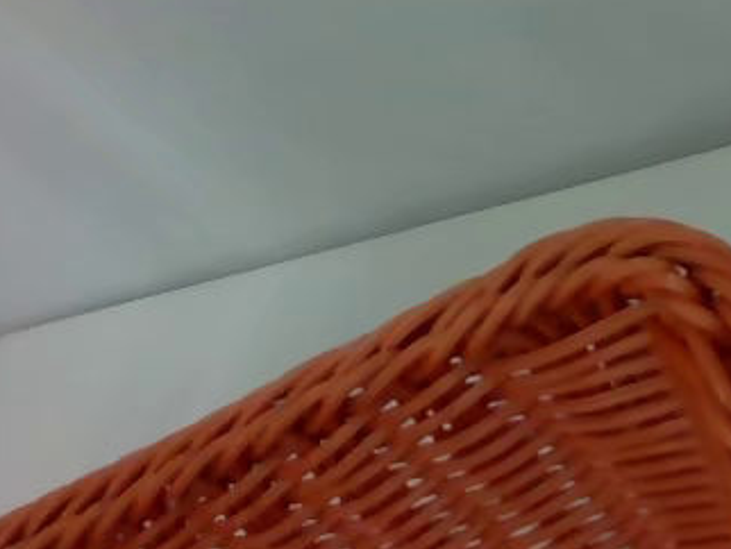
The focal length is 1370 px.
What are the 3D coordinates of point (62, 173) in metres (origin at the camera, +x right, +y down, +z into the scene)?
(-0.127, -0.043, 0.601)

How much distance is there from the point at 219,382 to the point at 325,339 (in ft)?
0.229

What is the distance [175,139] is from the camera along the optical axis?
54.9cm

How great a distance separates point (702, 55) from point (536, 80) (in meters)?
0.059

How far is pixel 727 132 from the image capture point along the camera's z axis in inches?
17.61

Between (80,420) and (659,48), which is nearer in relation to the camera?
(659,48)

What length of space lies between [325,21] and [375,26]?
1.7cm

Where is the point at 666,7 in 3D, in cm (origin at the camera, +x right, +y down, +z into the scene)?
(8.9, -8.0, 40.1)

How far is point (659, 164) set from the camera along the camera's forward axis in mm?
475

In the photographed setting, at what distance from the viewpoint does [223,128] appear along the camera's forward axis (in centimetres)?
53.0

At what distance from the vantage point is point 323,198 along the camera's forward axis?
0.555 metres

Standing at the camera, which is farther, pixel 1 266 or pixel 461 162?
pixel 1 266

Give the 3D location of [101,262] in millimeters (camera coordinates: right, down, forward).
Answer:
(-122, -6, 663)

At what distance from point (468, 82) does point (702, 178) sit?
0.086 metres

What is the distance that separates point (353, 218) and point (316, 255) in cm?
4.3

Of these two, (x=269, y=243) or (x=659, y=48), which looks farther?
(x=269, y=243)

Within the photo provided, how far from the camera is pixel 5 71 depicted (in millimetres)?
543

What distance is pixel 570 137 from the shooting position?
1.552 feet

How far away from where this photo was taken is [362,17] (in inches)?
17.64

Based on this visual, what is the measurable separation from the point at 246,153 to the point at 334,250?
0.070 m

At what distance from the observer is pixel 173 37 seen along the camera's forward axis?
0.489 m
